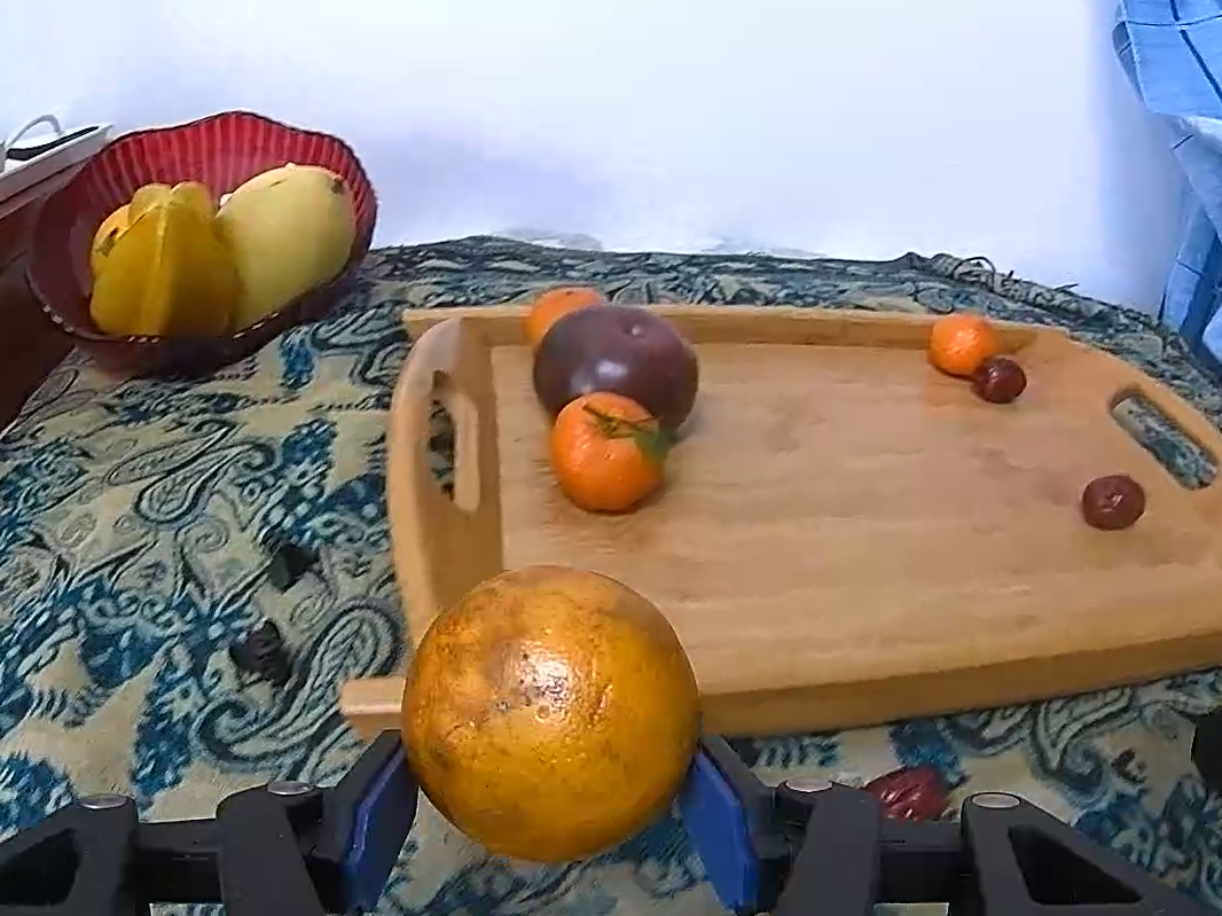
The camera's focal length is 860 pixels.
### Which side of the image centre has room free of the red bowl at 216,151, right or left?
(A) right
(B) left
A

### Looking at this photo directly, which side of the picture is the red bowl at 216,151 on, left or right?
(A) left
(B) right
A

